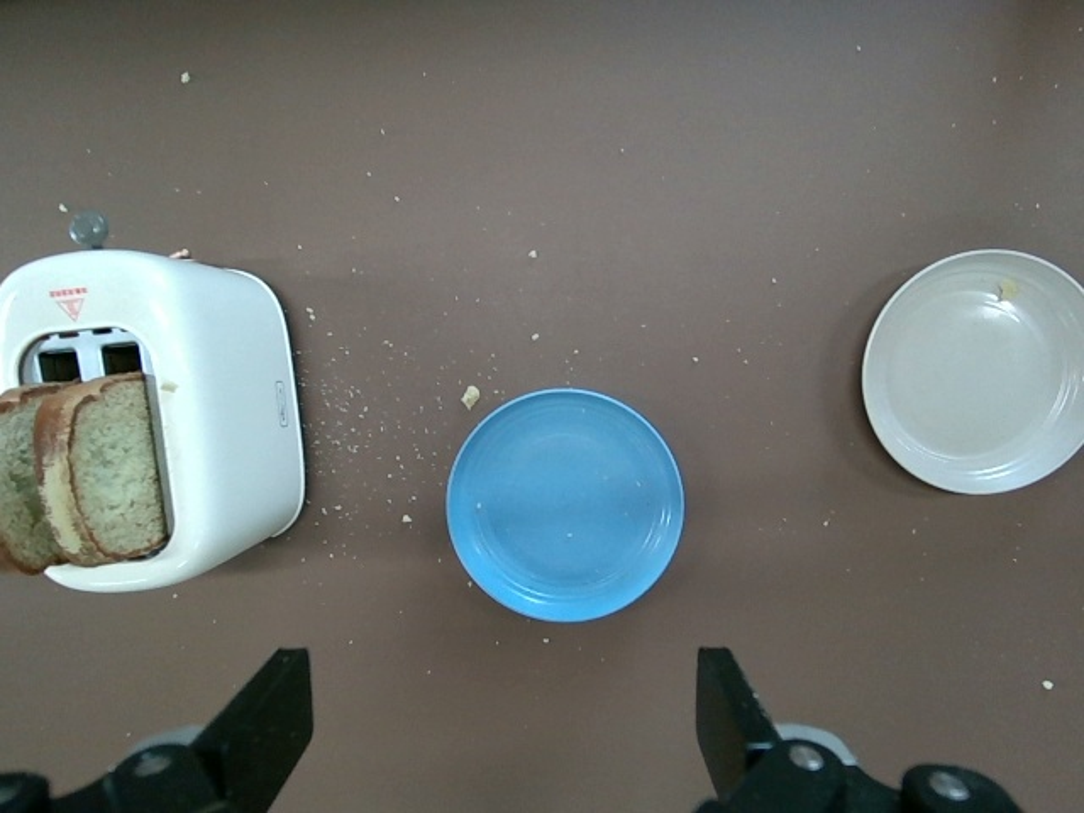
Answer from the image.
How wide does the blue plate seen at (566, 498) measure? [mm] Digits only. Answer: 197
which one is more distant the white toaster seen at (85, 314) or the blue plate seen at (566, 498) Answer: blue plate
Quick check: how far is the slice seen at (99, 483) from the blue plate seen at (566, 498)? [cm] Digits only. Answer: 33.5
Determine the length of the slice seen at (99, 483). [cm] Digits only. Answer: 10.5
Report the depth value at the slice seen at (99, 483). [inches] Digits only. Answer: 14.5
